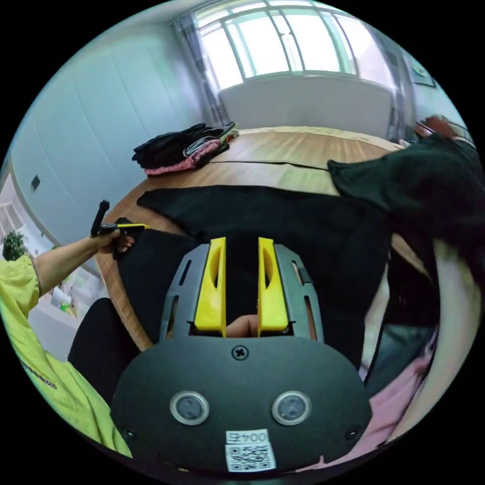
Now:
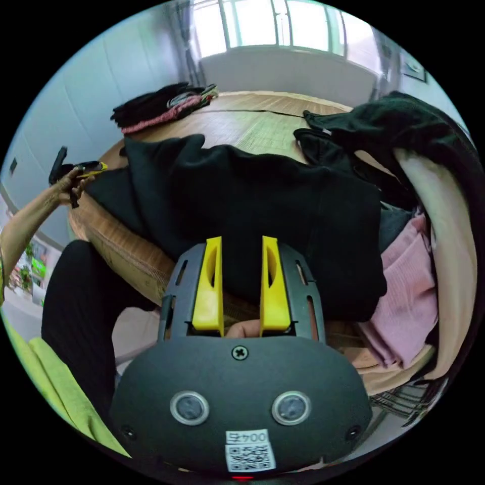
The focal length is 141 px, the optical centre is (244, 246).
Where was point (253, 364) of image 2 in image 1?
on the gripper
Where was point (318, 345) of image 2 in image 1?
on the gripper
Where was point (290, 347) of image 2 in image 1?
on the gripper
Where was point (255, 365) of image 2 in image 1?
on the gripper
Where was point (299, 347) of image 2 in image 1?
on the gripper
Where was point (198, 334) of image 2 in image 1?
on the gripper
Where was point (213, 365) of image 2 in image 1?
on the gripper
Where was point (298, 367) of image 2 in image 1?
on the gripper
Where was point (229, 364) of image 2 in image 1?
on the gripper
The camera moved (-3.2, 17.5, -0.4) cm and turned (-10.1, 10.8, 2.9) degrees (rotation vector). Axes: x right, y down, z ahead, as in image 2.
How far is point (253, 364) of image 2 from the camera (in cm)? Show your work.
Match in image 1: it moves with the camera, so can't triangulate
Estimated depth ≈ 4.5 cm
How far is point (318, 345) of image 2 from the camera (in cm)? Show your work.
Match in image 1: it moves with the camera, so can't triangulate
Estimated depth ≈ 4.8 cm
